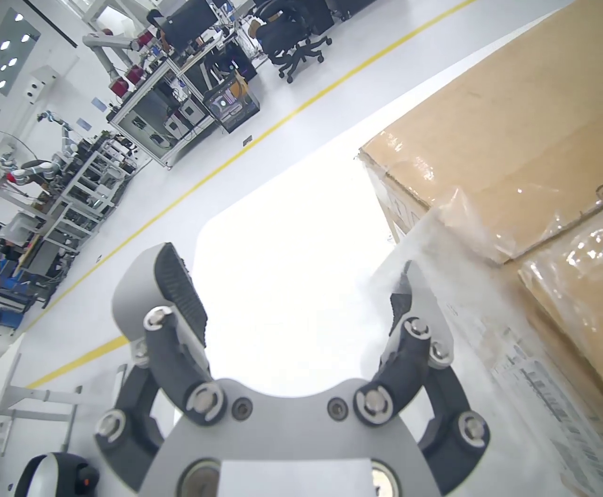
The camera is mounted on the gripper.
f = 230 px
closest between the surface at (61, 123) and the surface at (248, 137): The surface at (248, 137).
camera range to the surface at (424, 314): 9 cm.
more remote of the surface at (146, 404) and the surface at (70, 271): The surface at (70, 271).
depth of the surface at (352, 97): 166 cm.
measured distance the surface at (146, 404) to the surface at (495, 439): 25 cm.
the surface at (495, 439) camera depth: 16 cm.
